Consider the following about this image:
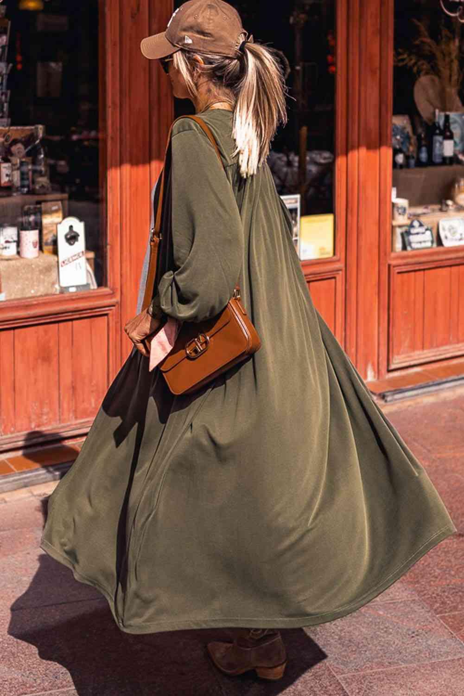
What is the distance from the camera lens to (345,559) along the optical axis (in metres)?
3.20

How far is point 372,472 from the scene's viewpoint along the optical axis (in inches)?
134

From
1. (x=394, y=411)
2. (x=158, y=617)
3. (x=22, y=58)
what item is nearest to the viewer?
(x=158, y=617)

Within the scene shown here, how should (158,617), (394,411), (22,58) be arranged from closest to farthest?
(158,617)
(22,58)
(394,411)

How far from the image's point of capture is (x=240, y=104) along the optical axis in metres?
3.13

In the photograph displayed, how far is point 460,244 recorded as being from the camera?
7.09 metres

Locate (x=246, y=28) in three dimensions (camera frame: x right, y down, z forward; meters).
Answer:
(0.08, -1.68, 5.88)

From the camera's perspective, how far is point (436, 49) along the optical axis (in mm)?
6809

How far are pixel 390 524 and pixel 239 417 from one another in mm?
599

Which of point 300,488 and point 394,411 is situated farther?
point 394,411

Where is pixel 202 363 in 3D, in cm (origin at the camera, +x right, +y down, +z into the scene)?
(-8, 4, 315)

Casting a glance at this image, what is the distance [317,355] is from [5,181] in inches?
102

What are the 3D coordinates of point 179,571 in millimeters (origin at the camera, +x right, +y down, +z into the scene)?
(-148, 632, 3160)

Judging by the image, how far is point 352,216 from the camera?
6.49m

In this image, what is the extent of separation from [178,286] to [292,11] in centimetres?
344

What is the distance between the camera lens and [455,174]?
717cm

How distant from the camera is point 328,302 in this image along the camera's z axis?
6512 millimetres

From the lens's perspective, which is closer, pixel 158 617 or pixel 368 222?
pixel 158 617

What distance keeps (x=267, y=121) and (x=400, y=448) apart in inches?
42.1

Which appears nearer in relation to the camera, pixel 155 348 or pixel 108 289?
pixel 155 348

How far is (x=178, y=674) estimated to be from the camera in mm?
3637

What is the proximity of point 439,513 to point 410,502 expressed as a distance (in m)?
0.09

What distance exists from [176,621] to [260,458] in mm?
514
